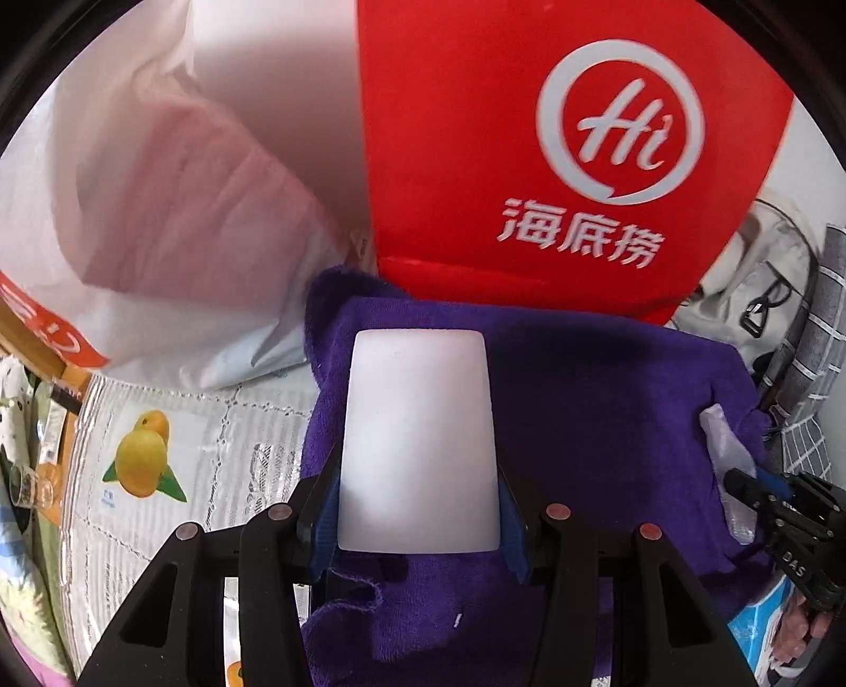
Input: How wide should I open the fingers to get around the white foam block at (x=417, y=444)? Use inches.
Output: Approximately 1.9 in.
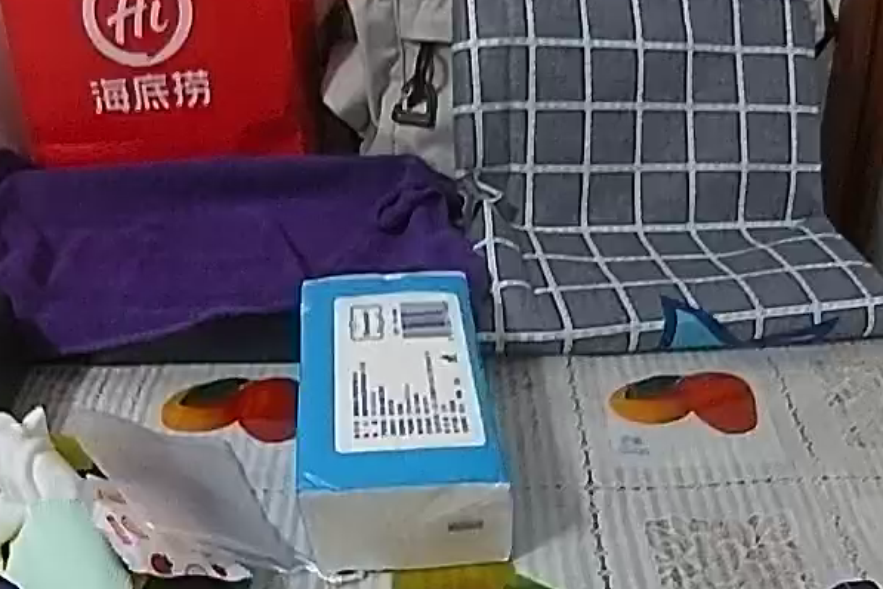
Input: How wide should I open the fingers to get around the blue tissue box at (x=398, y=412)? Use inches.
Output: Approximately 3.5 in.
